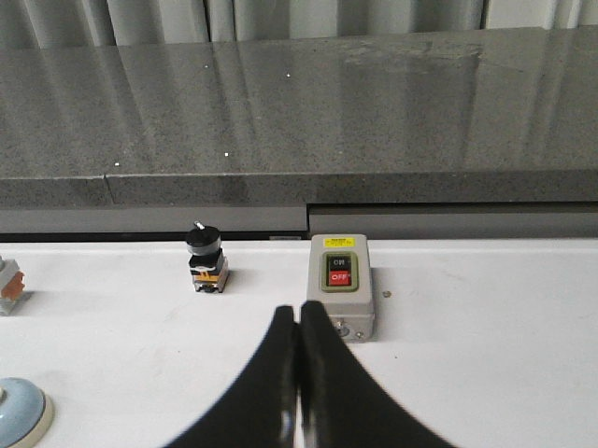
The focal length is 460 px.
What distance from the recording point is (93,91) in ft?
2.52

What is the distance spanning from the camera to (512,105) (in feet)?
2.01

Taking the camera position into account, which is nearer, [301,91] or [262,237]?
[262,237]

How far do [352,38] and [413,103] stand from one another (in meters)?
0.40

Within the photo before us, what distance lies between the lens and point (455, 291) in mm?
462

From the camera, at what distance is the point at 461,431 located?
1.122 ft

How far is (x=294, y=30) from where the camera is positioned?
3.458 feet

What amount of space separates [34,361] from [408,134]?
1.510 feet

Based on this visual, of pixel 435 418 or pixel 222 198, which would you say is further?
pixel 222 198

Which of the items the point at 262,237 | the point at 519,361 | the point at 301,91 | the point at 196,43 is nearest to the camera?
the point at 519,361

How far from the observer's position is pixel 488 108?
61.2 cm

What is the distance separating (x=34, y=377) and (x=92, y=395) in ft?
0.21

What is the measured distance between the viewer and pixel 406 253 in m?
0.52

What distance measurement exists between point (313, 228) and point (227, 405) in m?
0.48

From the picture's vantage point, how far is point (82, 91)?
30.62 inches

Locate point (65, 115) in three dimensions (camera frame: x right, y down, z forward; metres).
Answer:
(-0.340, -0.145, 0.685)

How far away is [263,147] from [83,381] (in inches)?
12.07

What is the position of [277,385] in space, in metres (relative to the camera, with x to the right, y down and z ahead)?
(-0.003, 0.028, 0.077)

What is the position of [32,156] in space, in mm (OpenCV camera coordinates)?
(-322, -69, 566)

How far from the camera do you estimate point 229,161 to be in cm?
52.6

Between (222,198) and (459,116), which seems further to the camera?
(459,116)

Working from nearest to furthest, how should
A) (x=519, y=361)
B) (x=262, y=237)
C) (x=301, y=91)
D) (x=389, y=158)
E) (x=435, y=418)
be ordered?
(x=435, y=418)
(x=519, y=361)
(x=389, y=158)
(x=262, y=237)
(x=301, y=91)

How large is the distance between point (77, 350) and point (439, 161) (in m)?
0.41
